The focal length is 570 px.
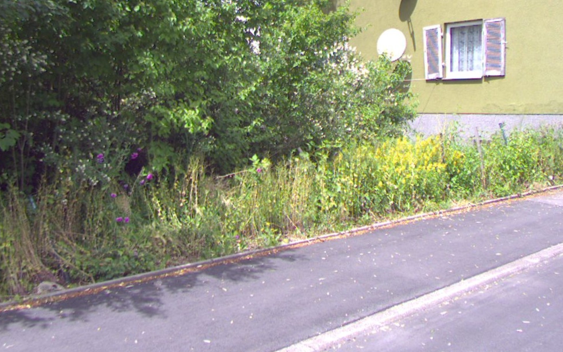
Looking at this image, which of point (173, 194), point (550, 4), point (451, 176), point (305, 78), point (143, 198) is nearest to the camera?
point (173, 194)

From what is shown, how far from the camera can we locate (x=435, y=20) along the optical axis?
48.0ft

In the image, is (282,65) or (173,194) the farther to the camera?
(282,65)

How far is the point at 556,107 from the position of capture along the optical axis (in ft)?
42.5

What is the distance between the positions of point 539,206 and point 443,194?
5.08 ft

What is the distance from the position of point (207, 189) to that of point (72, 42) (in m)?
2.14

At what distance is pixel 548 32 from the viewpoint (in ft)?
42.3

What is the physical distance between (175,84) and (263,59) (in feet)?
7.30

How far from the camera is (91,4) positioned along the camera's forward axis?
5.38 metres

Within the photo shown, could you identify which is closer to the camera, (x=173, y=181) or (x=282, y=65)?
(x=173, y=181)

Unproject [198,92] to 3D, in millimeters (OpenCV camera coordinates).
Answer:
(-1011, -972, 6854)

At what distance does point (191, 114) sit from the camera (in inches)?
269

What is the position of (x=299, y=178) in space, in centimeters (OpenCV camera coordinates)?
(19, 2, 697)

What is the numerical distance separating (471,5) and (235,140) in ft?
30.6

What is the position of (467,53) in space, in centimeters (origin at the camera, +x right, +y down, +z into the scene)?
(452, -292, 1449)

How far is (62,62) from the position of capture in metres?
6.02

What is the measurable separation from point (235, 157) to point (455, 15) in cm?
917

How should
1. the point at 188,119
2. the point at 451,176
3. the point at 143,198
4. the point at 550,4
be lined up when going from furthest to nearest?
the point at 550,4
the point at 451,176
the point at 143,198
the point at 188,119

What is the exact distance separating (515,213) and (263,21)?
448 centimetres

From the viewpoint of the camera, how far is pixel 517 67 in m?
13.4

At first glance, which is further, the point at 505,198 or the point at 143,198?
the point at 505,198

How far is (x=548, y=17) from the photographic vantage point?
1287 cm

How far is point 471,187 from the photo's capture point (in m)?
9.56
